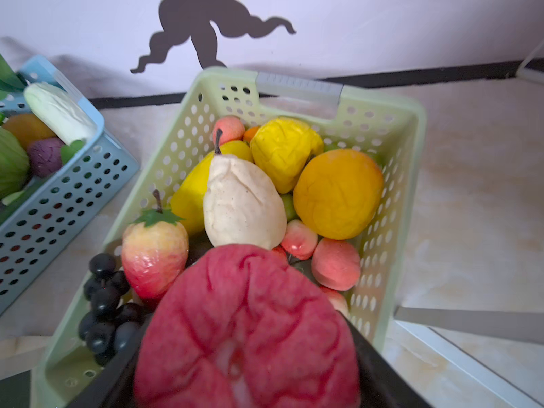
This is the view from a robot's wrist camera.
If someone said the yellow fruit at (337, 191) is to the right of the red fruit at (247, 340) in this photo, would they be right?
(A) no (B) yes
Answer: (B)
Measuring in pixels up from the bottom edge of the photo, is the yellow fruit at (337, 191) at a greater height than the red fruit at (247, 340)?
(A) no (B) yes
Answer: (B)
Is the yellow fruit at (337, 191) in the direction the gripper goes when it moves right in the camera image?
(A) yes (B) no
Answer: (A)
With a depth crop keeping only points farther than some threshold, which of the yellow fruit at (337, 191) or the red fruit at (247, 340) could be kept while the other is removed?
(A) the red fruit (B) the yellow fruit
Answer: (B)
